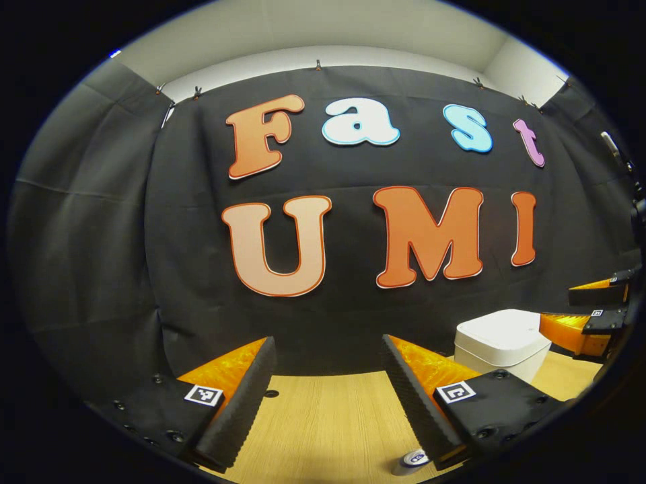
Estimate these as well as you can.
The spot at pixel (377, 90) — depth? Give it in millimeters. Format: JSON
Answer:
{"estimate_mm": 577}
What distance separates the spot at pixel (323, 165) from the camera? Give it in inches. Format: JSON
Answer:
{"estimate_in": 23.0}
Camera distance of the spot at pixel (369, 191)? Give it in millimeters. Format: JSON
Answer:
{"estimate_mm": 572}
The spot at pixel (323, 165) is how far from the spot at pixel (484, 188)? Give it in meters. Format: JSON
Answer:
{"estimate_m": 0.511}
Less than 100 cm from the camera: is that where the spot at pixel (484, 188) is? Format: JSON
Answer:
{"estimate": true}
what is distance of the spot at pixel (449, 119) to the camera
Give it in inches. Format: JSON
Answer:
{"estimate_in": 21.4}
